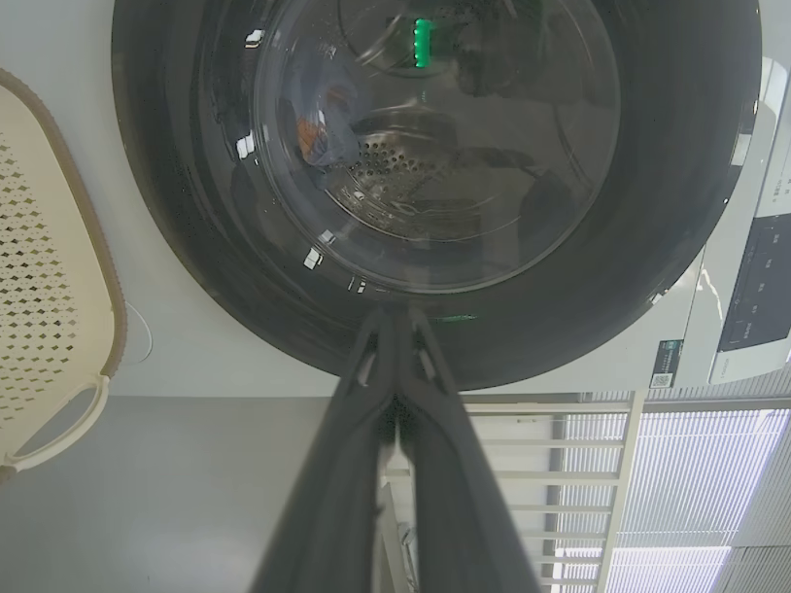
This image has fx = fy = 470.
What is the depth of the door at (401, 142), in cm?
35.9
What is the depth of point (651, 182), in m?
0.373
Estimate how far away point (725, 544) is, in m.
0.903
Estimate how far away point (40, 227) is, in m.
0.441
